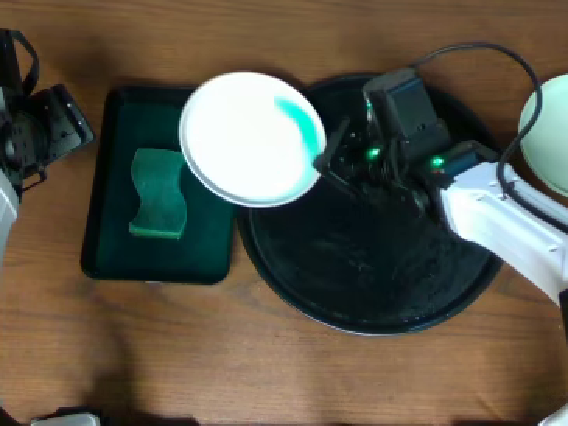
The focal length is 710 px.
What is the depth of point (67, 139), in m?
0.713
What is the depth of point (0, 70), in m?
0.601
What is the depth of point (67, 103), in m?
0.735
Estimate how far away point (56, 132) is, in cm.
71.1
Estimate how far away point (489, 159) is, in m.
0.633
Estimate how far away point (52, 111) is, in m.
0.708
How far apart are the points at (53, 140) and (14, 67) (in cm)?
11.2
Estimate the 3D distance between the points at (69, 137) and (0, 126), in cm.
17.5
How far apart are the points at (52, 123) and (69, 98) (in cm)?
3.8
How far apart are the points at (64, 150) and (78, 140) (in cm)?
1.7
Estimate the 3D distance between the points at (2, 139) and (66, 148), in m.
0.177
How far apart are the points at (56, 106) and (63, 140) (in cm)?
3.5
